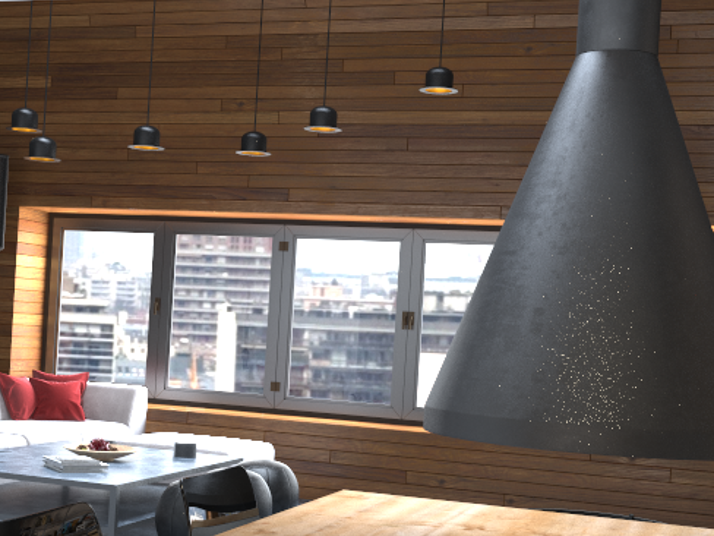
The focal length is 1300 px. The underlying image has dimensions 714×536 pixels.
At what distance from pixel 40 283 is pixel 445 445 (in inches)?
137

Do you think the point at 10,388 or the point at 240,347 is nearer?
the point at 10,388

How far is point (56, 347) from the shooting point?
9967 millimetres

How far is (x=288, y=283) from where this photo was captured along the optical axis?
9.46 m

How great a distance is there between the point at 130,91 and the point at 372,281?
7.32 feet

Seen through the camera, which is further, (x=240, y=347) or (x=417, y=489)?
(x=240, y=347)

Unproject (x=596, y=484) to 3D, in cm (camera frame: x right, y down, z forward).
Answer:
(151, 137, 834)

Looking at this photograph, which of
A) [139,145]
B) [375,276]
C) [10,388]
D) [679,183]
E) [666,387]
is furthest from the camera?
[375,276]

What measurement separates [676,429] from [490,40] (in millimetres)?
5012

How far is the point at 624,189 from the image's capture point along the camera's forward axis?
439 cm

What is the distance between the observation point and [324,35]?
9.01 m

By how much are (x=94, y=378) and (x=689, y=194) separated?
6.32m

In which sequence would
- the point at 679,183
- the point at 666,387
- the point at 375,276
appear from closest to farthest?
the point at 666,387 < the point at 679,183 < the point at 375,276

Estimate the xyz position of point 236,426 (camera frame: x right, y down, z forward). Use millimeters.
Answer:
(-846, 1113, 9025)

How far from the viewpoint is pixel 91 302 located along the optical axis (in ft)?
32.5

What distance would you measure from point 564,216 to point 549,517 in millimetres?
1251

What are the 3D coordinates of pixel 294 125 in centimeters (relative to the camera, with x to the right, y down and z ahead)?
(-43, -99, 904)

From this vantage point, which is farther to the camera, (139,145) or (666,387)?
(139,145)

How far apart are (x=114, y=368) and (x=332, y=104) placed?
2666 millimetres

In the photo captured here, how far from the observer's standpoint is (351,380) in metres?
9.30

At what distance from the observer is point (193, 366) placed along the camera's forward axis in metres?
9.64

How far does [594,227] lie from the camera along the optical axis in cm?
435

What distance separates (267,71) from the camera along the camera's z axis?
912cm
